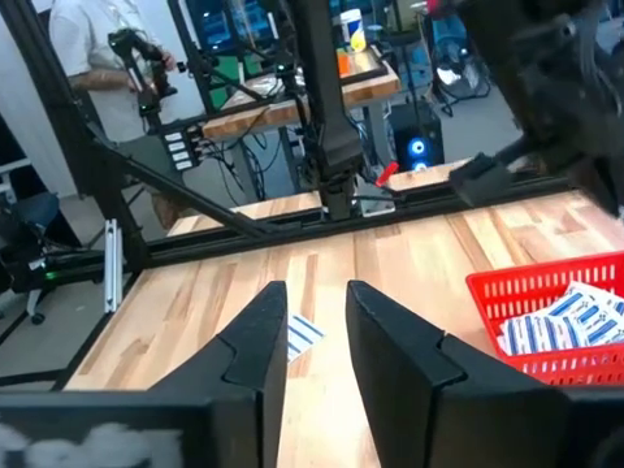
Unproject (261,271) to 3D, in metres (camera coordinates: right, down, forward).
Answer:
(-0.077, 0.056, 0.644)

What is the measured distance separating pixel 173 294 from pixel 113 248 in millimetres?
139

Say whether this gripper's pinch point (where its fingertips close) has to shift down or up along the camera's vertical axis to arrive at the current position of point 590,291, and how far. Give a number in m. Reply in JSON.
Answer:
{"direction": "down", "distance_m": 0.035}

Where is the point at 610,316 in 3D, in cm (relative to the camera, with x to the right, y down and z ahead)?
(25.3, 7.0, 37.7)

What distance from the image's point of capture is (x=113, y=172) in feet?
2.137

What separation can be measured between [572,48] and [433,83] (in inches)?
151.28

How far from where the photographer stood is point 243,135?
5.820ft

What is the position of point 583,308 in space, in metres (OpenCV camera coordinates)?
(0.239, 0.066, 0.390)

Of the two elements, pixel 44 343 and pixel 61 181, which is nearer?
pixel 44 343

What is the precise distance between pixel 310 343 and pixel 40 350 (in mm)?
2239

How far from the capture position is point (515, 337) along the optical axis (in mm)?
398

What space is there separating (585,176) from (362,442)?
276mm

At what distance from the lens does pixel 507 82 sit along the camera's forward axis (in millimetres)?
307

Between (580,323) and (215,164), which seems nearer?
(580,323)

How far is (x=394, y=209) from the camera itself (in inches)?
26.42

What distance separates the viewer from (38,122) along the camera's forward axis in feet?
10.074

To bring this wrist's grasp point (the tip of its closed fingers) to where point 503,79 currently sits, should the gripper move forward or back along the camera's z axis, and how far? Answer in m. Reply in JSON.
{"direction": "forward", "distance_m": 0.199}

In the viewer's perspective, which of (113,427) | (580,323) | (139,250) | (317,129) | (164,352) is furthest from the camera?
(139,250)

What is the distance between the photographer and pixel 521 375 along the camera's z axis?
0.065 metres

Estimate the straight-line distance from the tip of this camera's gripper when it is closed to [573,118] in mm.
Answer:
259

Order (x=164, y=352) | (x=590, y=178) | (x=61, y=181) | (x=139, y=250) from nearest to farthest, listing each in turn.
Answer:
(x=590, y=178), (x=164, y=352), (x=139, y=250), (x=61, y=181)

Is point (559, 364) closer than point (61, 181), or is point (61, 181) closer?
point (559, 364)

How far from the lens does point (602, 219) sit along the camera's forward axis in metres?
0.557

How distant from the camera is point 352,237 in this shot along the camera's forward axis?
666 millimetres

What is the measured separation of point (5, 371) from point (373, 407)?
2596mm

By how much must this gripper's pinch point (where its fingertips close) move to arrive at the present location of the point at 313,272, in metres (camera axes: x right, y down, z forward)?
(-0.002, 0.037, 0.498)

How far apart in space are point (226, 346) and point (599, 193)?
0.357 meters
